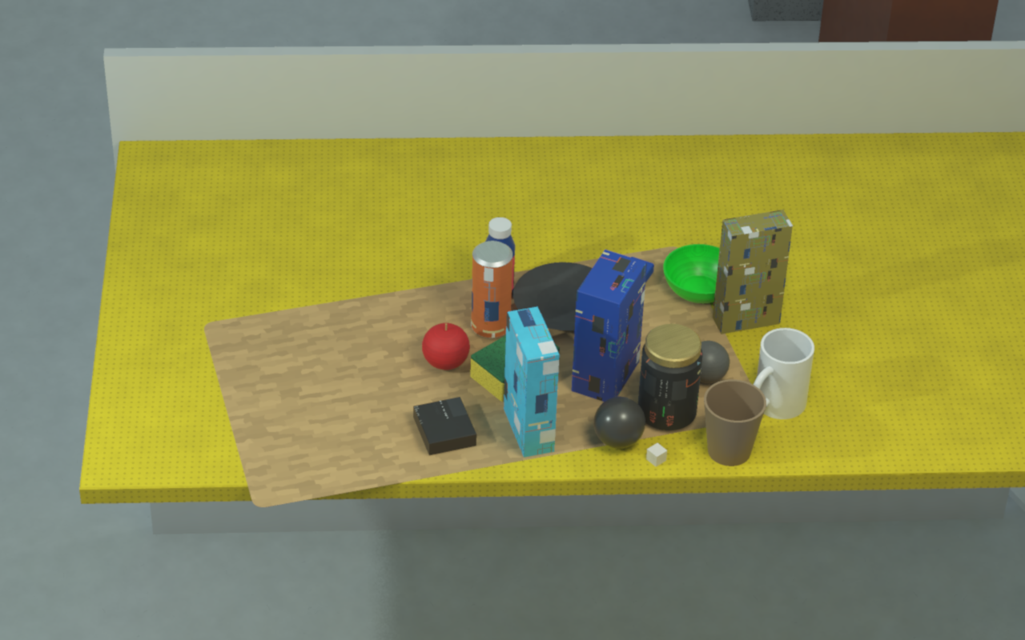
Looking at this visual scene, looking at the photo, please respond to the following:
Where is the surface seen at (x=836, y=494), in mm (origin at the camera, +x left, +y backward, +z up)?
(-553, -4223, -299)

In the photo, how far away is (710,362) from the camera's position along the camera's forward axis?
324.7cm

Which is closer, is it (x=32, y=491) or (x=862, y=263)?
(x=862, y=263)

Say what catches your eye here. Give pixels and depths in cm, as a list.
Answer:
- cup (733, 420): 319.3 cm
- jar (670, 377): 314.6 cm

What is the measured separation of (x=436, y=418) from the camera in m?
3.190

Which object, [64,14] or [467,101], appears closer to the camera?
[467,101]

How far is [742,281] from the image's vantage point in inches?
130.09

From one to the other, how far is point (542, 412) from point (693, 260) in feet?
1.415

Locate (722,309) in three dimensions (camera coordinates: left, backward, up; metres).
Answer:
(-0.283, -3.333, 0.015)

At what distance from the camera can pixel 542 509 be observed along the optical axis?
421.1 cm

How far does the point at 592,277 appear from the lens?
3.171 m

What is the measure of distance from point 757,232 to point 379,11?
7.512ft

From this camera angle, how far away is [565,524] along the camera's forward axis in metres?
4.239

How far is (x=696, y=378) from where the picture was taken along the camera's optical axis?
3169mm

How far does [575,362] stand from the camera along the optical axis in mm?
3231

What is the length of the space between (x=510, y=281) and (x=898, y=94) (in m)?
0.740

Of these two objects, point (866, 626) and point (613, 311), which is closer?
point (613, 311)

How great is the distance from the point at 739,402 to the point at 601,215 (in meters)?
0.479
